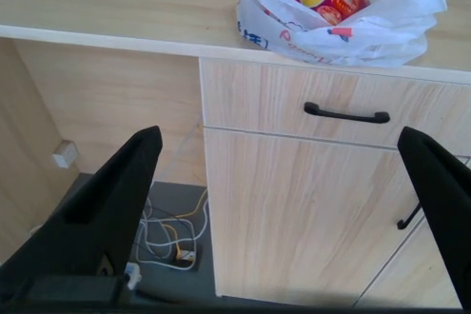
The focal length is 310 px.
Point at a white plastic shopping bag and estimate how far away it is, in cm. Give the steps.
Position in the image: (377, 39)
Edge pixels: (238, 19), (435, 19)
Size in the image = 435 - 238 = 197 px
Actual size ~ 25.3 cm
Distance from the camera = focal length * actual size / size in the image = 310 * 25.3 / 197 = 39.8 cm
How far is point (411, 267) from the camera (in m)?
0.810
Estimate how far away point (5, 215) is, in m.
1.094
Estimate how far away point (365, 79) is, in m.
0.446
